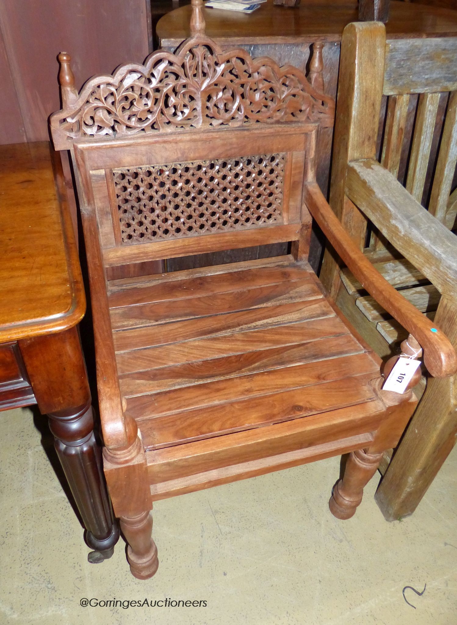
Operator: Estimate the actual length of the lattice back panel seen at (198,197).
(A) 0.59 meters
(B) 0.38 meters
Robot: B
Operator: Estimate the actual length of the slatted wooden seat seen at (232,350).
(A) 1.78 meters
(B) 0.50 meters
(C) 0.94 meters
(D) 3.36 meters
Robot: B
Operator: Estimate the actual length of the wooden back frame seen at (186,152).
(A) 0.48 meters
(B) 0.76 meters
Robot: A
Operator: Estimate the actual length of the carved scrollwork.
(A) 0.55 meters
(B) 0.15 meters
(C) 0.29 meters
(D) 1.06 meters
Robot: A
